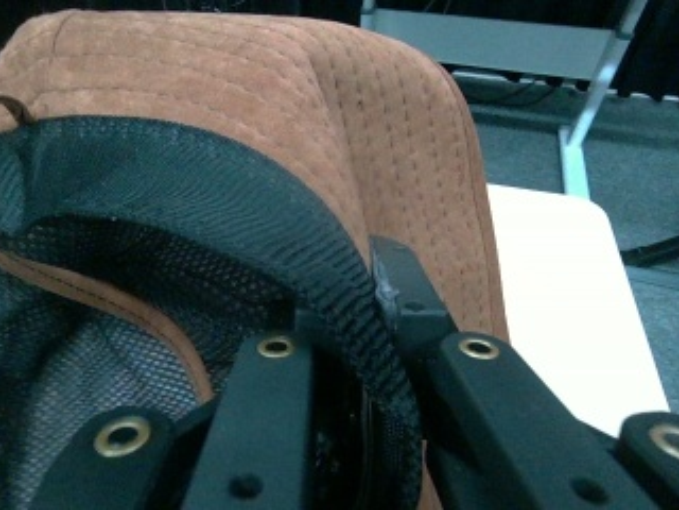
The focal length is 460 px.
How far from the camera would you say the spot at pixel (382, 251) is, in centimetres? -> 11.1 centimetres
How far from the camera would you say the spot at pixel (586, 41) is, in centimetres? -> 141.2 centimetres
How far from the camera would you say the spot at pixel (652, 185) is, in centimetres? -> 149.7 centimetres
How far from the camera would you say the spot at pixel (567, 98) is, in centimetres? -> 187.9 centimetres
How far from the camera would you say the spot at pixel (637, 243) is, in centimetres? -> 130.0 centimetres
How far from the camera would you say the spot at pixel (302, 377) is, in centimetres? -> 6.9 centimetres
